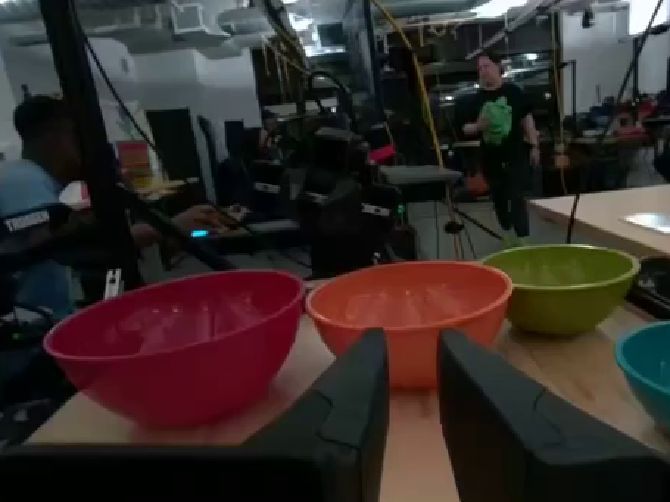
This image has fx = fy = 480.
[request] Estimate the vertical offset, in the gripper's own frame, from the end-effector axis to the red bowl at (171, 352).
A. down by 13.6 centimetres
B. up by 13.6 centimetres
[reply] A
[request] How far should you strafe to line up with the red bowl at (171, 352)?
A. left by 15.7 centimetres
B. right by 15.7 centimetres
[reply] A
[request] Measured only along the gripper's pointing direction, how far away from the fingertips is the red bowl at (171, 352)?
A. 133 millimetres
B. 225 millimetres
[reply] B
